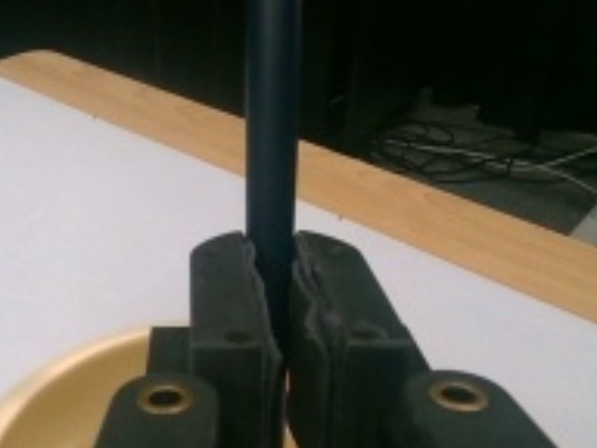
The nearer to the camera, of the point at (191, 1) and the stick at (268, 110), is the stick at (268, 110).
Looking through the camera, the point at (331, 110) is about 163.4 cm away.
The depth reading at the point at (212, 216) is 37.2 cm.
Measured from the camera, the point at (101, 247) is 33.9 cm away.
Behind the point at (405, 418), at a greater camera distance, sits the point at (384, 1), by 148.5 cm.
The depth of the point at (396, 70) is 183.5 cm.
